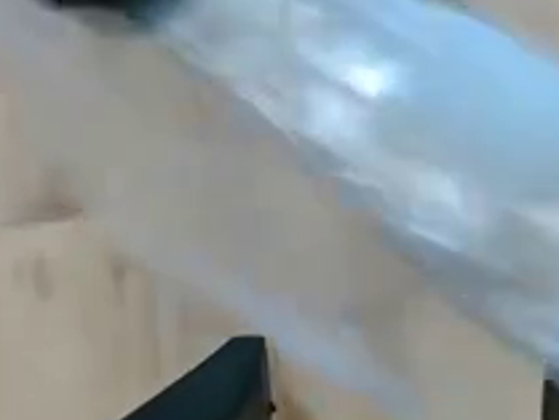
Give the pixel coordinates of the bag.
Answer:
(402,177)

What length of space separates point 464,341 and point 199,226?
8.7 centimetres

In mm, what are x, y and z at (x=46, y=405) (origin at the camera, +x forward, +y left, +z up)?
(230, 62, -52)

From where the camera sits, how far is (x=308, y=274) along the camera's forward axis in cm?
25.8

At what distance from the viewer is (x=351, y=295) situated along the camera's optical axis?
0.833ft

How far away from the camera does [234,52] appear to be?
0.08m

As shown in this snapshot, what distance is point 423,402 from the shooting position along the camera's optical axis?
23.3 centimetres

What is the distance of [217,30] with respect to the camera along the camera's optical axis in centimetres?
8.4

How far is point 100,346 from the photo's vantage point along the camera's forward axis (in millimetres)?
242

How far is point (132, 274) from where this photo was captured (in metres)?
0.26

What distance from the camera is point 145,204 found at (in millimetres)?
273

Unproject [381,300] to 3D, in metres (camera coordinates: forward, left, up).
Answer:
(0.253, -0.030, -0.027)
